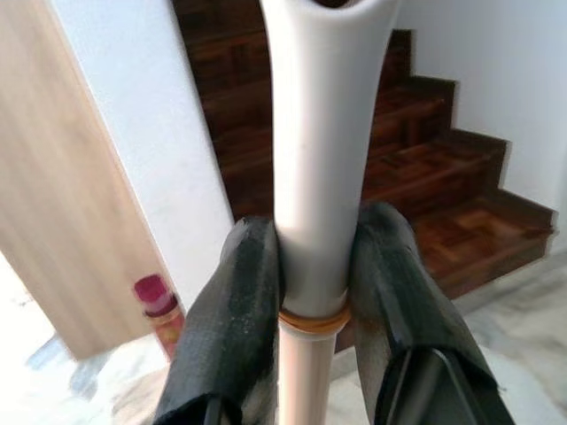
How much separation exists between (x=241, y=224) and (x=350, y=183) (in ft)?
0.097

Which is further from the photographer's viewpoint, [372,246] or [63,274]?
[63,274]

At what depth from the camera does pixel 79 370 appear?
1142 millimetres

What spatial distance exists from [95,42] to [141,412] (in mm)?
929

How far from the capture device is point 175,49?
1.615 feet

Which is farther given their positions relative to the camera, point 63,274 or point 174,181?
point 63,274

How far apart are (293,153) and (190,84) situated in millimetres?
503

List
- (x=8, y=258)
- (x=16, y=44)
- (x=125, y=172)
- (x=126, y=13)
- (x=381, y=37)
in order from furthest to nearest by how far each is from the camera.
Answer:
(x=8, y=258) → (x=16, y=44) → (x=125, y=172) → (x=126, y=13) → (x=381, y=37)

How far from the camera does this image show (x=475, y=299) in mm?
1009

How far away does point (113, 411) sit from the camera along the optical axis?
0.988 meters

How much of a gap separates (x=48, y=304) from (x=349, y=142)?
1255 millimetres

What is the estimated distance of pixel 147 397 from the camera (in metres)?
1.006

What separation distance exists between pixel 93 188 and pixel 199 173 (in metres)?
0.522

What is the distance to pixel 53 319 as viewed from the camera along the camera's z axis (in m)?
1.086

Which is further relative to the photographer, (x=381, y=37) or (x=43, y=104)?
(x=43, y=104)

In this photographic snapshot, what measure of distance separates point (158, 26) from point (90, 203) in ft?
2.125

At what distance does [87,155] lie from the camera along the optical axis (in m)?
0.913

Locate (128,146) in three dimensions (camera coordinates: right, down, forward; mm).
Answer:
(-236, -99, 533)

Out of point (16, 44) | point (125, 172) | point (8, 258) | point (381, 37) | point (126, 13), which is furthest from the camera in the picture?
point (8, 258)

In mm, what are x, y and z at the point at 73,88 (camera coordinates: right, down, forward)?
(-514, -298, 854)

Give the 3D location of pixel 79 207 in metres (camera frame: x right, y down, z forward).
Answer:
(-0.560, -0.016, 0.961)

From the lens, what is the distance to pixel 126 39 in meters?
0.468

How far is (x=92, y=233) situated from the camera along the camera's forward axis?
1.003 metres
